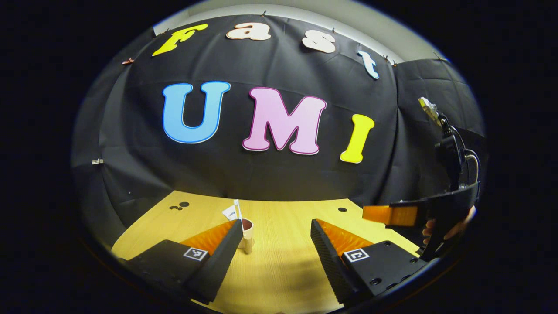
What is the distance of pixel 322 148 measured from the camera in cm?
63.3

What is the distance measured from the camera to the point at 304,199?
0.70 metres

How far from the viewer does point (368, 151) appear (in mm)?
691

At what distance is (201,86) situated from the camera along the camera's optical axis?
1.459 feet

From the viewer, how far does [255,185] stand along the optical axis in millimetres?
649

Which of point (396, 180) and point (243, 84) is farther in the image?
point (396, 180)

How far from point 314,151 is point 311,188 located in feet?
0.72

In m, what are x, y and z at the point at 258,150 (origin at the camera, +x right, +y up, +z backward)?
(-0.089, 0.053, -0.583)

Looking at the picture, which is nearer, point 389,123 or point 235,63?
point 235,63

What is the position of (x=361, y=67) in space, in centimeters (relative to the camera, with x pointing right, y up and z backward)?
(49.4, 64.1, -54.9)

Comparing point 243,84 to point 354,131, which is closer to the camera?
point 243,84

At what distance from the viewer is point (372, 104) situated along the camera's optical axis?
623mm

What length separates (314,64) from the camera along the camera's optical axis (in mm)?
522

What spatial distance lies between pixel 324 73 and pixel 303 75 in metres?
0.12

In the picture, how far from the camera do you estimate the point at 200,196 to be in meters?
0.61

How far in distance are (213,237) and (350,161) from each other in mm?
728

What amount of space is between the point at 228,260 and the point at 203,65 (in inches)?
29.22
